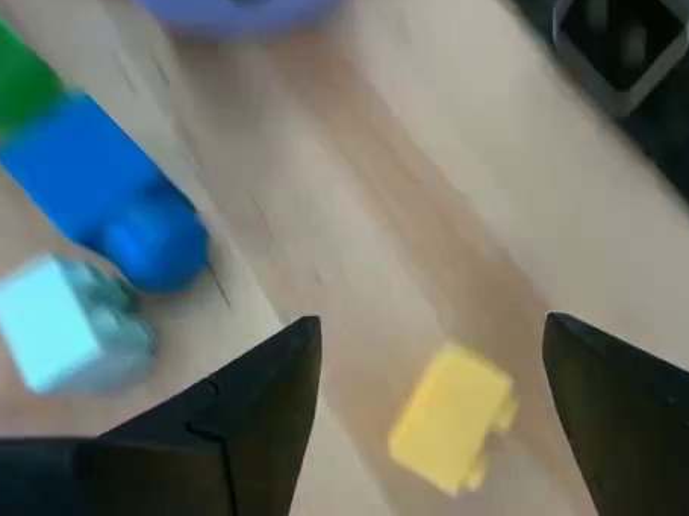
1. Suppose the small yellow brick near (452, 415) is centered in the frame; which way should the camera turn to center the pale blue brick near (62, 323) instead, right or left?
left
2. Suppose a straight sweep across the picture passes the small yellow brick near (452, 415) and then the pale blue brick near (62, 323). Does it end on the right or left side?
left
